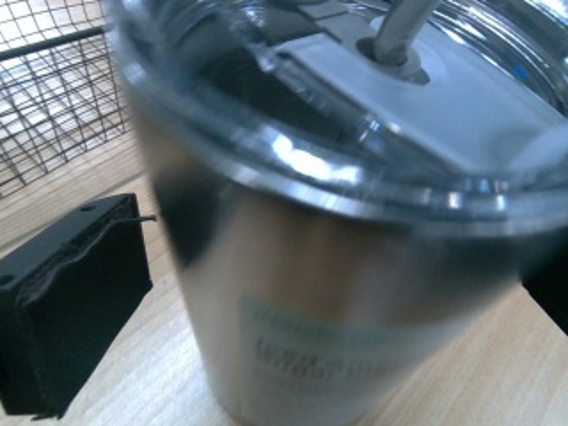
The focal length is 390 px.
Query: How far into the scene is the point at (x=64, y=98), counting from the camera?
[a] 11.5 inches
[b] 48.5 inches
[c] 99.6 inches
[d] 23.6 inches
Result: [a]
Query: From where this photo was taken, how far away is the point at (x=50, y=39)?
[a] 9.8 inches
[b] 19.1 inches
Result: [a]
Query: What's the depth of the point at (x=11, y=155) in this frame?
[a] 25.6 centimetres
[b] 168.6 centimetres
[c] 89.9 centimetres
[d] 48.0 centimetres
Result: [a]
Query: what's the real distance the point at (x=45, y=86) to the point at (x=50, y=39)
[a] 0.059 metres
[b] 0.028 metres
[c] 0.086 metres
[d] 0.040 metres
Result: [a]
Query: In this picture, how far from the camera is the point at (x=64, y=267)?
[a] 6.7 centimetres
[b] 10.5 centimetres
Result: [a]
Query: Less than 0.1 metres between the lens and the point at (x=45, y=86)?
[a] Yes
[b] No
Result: [b]
